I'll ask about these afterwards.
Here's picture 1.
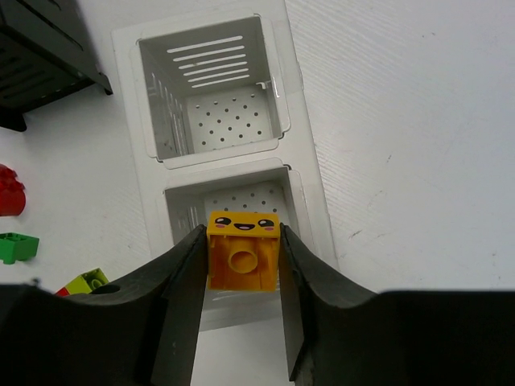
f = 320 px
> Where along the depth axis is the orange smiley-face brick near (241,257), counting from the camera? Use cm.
13.7 cm
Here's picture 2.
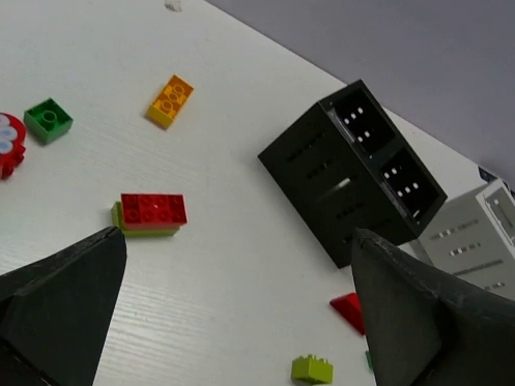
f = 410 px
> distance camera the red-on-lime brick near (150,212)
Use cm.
39.0 cm
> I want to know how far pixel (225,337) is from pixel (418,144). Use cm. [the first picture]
26.9 cm
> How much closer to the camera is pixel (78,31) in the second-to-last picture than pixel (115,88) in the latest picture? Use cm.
18.2 cm
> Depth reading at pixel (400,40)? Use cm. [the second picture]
66.3 cm
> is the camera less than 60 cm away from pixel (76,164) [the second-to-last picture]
yes
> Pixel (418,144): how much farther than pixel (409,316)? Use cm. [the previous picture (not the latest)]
27.4 cm
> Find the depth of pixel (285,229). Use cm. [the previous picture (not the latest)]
13.9 cm
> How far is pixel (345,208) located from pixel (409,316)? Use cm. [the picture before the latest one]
28.5 cm
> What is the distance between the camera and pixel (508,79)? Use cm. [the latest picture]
70.5 cm
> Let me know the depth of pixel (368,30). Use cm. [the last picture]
65.4 cm
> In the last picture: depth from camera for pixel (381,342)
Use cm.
11.5 cm
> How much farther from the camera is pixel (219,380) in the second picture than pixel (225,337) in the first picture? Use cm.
8.4 cm
